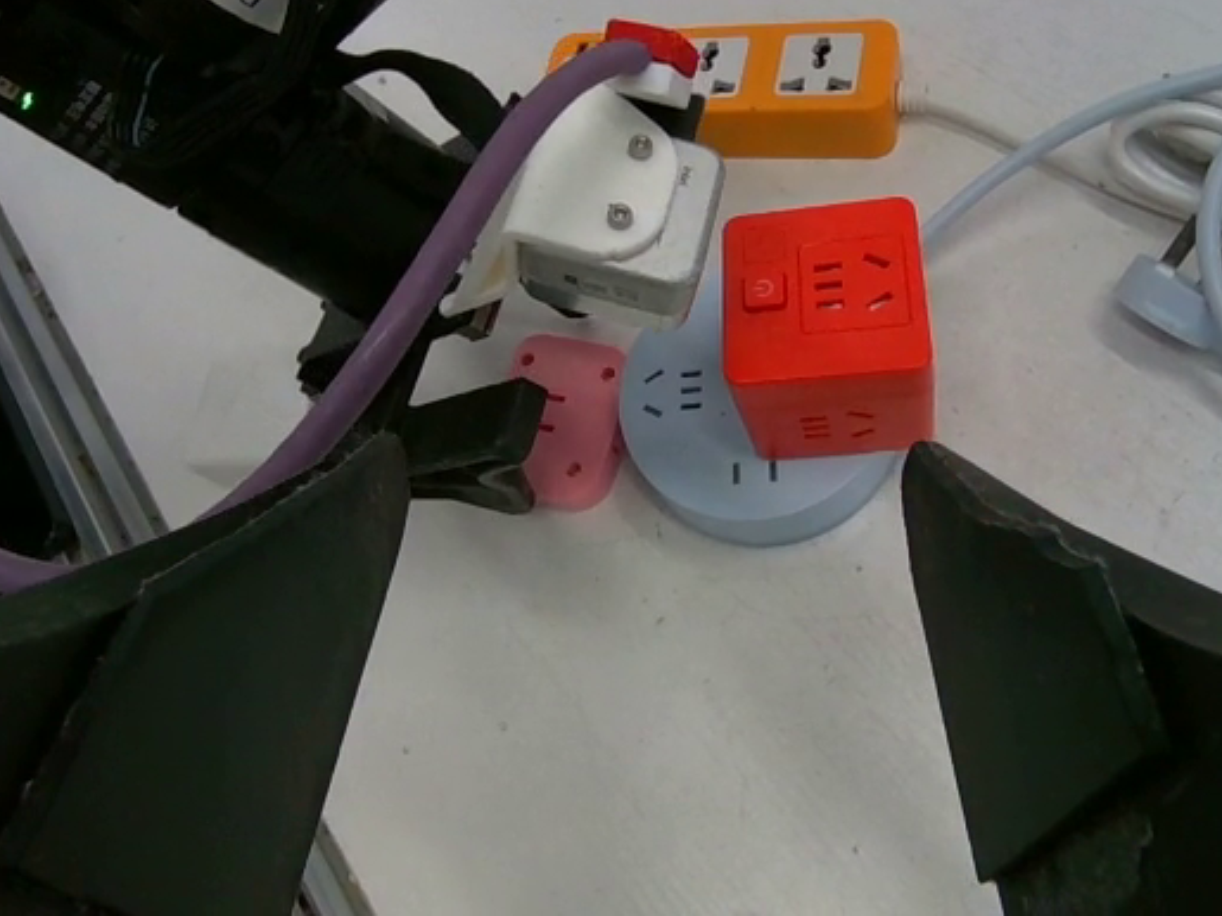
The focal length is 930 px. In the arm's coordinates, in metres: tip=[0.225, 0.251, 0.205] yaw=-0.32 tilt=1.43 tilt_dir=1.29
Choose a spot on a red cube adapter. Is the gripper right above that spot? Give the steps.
Red cube adapter: at (824, 288)
Spot straight below the gripper: (814, 691)
Gap right in the image ≈ 0.021 m
Gap up in the image ≈ 0.096 m
Image right, in the arm's axes = (cos(yaw), sin(yaw)) = (cos(-0.32), sin(-0.32)) = (0.949, -0.315)
Image up, in the arm's axes = (-sin(yaw), cos(yaw)) = (0.315, 0.949)
Move = gap right · image right + gap up · image up = 0.021 · (0.949, -0.315) + 0.096 · (0.315, 0.949) = (0.050, 0.084) m
Target = tip + move = (0.225, 0.251) + (0.050, 0.084) = (0.275, 0.335) m
Length of the move = √(0.050² + 0.084²) = 0.098 m
Lined up (within 0.02 m)? 0.098 ≥ 0.02, so no
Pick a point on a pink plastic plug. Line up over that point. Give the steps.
Pink plastic plug: at (573, 466)
Spot straight below the gripper: (814, 691)
Gap right in the image ≈ -0.083 m
Gap up in the image ≈ 0.081 m
Image right, in the arm's axes = (cos(yaw), sin(yaw)) = (cos(-0.32), sin(-0.32)) = (0.949, -0.315)
Image up, in the arm's axes = (-sin(yaw), cos(yaw)) = (0.315, 0.949)
Move = gap right · image right + gap up · image up = -0.083 · (0.949, -0.315) + 0.081 · (0.315, 0.949) = (-0.053, 0.103) m
Target = tip + move = (0.225, 0.251) + (-0.053, 0.103) = (0.172, 0.354) m
Length of the move = √((-0.053)² + 0.103²) = 0.116 m
Lined up to begin with (within 0.02 m)? 0.116 ≥ 0.02, so no
